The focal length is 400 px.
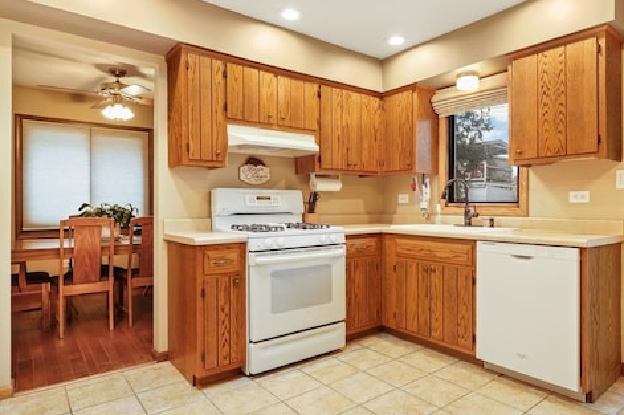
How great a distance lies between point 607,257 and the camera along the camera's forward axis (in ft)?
7.85

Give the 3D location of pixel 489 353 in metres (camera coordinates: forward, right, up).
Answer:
(2.65, 1.20, -0.98)

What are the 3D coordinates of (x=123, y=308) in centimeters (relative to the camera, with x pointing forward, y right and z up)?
(450, -203, -109)

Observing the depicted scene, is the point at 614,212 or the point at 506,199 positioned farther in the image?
the point at 506,199

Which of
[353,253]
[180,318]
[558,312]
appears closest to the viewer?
[558,312]

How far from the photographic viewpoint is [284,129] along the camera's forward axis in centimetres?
333

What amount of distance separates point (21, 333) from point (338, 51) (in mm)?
3808

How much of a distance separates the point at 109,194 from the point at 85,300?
144cm

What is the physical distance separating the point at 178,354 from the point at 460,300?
2032mm

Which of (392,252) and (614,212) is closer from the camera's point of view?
(614,212)

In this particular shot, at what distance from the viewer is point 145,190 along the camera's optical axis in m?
5.93

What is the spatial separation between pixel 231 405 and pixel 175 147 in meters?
1.76

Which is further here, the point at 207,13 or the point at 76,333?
the point at 76,333

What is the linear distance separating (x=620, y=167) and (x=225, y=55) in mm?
2876

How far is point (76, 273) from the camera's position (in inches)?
148

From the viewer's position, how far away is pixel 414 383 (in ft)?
8.38

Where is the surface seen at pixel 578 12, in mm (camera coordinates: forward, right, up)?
(2434, 1707, 1248)

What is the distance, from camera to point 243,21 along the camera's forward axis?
10.1ft

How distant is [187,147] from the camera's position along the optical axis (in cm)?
287

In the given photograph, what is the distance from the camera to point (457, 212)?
11.9 ft

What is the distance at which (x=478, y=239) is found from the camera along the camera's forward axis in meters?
2.70

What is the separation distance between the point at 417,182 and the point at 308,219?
1.19 meters

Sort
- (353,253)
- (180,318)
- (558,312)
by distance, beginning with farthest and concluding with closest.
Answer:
(353,253) → (180,318) → (558,312)
